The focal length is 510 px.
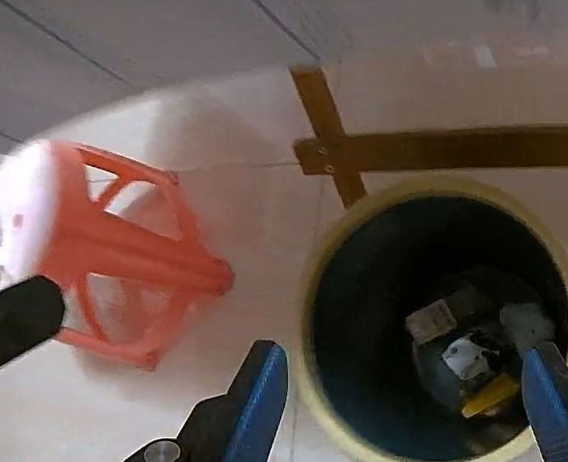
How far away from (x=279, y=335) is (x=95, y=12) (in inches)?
25.23

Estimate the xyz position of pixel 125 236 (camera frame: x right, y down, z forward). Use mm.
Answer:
(-220, 8, 675)

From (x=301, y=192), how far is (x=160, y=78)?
602 millimetres

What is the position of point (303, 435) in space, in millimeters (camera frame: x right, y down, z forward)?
(18, 290, 682)

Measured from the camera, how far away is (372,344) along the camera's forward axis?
0.52 m

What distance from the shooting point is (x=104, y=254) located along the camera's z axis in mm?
646

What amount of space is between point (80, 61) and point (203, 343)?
679mm

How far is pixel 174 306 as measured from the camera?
78.0 centimetres

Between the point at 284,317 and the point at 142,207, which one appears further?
the point at 142,207

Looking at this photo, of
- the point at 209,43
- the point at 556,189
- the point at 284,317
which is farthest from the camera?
the point at 284,317

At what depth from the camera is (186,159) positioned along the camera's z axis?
956 millimetres

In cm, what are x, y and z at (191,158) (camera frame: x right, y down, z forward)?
(-17.8, -13.6, 94.8)

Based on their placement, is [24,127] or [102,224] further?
[102,224]

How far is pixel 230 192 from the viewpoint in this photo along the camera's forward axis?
0.87 m

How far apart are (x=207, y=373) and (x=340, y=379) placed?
1.324 ft

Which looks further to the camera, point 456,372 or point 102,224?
point 102,224

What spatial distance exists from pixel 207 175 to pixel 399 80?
0.38m

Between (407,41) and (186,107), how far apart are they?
2.977ft

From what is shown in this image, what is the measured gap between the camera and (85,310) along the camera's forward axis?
748mm

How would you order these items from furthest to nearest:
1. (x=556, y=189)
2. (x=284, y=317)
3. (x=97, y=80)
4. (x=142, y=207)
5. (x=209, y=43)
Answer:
(x=142, y=207) → (x=284, y=317) → (x=556, y=189) → (x=97, y=80) → (x=209, y=43)

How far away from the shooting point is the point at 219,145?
0.92 metres

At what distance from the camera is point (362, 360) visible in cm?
49.5

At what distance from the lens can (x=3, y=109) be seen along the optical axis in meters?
0.24
